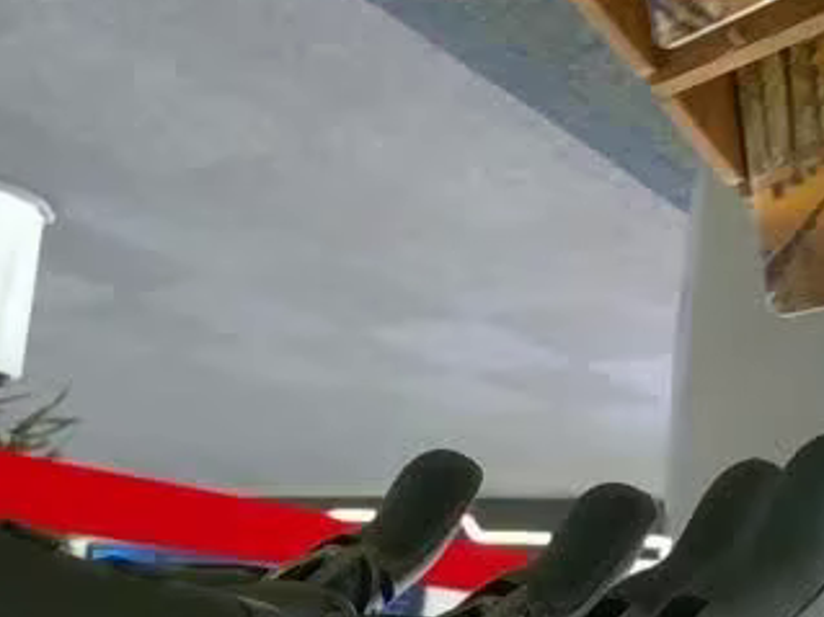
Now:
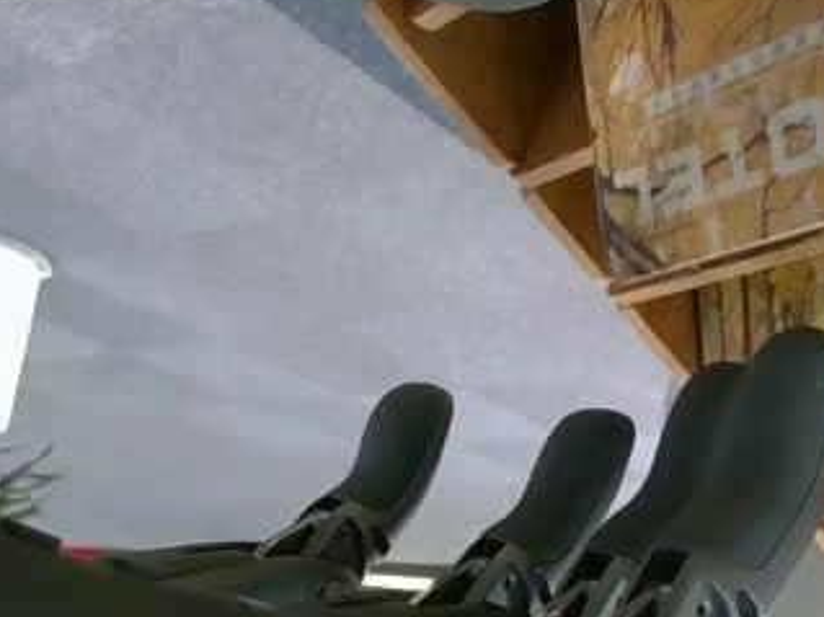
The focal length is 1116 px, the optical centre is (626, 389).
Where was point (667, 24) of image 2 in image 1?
out of view
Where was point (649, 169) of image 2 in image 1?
out of view
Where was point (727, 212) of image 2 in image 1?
out of view
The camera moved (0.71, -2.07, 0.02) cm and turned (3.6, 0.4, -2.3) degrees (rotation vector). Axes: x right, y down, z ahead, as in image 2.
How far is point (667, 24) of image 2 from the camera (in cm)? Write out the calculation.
In image 1: out of view, so can't triangulate
Depth: about 13.4 cm
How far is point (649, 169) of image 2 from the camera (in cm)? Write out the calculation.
In image 1: out of view, so can't triangulate
Depth: about 13.7 cm
